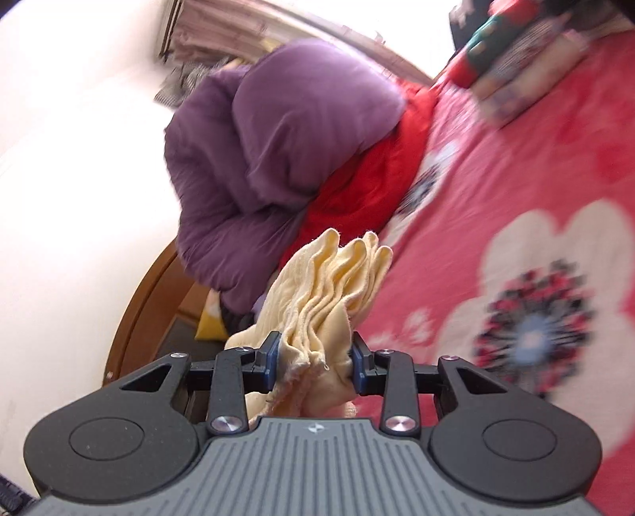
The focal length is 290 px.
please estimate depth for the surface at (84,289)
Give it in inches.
The depth is 43.8 in.

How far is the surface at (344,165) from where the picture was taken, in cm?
Close to 59.1 cm.

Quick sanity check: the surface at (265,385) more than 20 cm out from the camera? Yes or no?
no

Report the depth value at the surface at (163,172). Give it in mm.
Around 1583 mm.

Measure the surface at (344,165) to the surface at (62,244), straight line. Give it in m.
That's roughly 1.465 m.

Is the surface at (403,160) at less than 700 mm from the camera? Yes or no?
yes

